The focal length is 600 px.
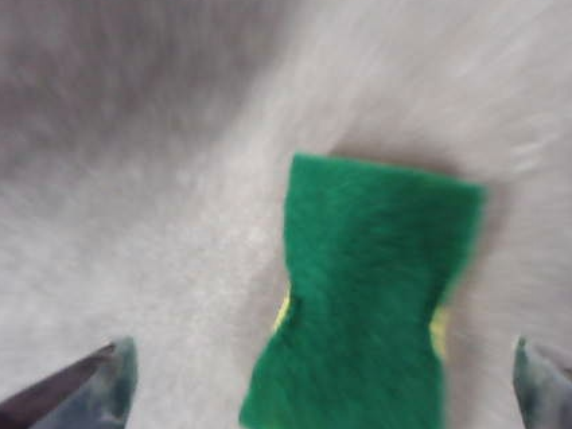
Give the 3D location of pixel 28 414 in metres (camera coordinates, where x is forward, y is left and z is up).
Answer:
(0.095, 0.039, -0.031)

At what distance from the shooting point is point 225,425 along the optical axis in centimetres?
24.0

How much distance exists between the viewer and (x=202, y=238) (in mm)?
252

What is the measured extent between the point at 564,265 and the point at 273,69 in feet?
0.462

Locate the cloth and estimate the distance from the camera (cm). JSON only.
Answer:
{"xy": [364, 311], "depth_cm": 20.3}

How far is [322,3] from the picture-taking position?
259 mm

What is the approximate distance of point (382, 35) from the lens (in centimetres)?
25.2

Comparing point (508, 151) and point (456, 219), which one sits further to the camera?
point (508, 151)

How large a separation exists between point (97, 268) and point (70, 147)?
0.053 metres

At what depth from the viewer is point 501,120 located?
23.7 centimetres

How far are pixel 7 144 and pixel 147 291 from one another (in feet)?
0.294

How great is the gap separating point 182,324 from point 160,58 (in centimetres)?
11.4

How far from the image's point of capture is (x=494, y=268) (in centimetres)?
23.0

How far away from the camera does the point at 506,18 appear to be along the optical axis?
0.799 feet

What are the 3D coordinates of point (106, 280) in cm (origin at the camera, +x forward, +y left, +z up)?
(25.7, 7.4, -2.8)

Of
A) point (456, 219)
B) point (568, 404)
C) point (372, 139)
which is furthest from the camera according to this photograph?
point (372, 139)

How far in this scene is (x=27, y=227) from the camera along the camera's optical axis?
0.267 m

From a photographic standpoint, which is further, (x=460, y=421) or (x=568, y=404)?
(x=460, y=421)
